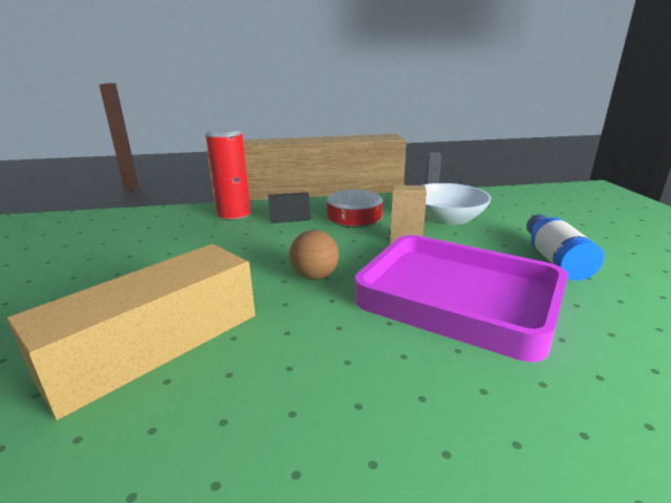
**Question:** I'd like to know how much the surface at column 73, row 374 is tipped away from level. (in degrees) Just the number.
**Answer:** 90

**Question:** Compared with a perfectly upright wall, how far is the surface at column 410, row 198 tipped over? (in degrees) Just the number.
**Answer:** 0

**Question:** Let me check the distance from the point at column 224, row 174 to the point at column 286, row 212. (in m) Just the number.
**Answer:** 0.106

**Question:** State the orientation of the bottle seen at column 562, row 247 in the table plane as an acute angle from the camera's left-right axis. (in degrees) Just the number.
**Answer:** 89

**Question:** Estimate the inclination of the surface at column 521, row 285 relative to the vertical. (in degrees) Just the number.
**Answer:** 90

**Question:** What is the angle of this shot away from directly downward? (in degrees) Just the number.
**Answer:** 64

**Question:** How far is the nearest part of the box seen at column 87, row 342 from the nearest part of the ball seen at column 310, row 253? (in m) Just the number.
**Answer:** 0.069

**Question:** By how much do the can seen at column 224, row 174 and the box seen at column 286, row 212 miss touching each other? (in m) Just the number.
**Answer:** 0.037

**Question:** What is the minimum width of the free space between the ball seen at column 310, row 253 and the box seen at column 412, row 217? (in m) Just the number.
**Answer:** 0.102

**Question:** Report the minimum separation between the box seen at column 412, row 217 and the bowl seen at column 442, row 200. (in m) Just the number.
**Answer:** 0.041

